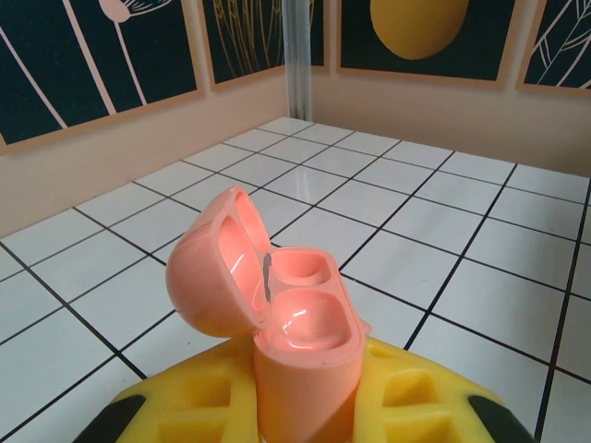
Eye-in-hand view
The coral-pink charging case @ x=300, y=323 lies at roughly 7.7 centimeters from the camera.
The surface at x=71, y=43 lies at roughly 47.8 centimeters from the camera.
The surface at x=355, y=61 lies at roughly 75.3 centimeters from the camera.
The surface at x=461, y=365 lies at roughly 29.1 centimeters from the camera.
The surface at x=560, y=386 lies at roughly 27.2 centimeters from the camera.
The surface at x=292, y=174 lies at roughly 59.7 centimeters from the camera.
